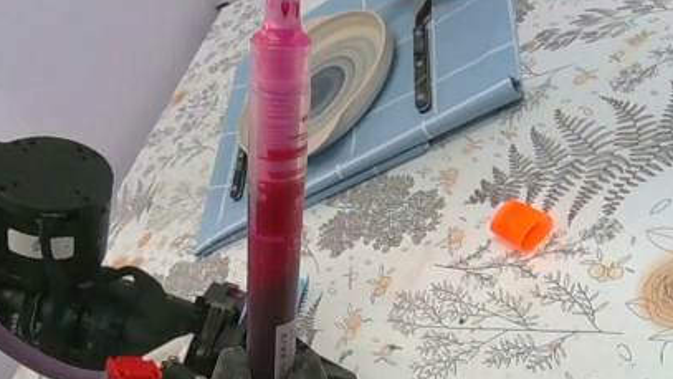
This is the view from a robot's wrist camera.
1. What's the grasp width for the orange cap at pixel (521, 225) (meters)? Roughly is fine. Reply in plain English.
Maybe 0.03 metres.
2. Estimate depth: the orange cap at pixel (521, 225). I need it in meters. Roughly is fine. Reply in plain English.
Estimated at 0.40 metres.
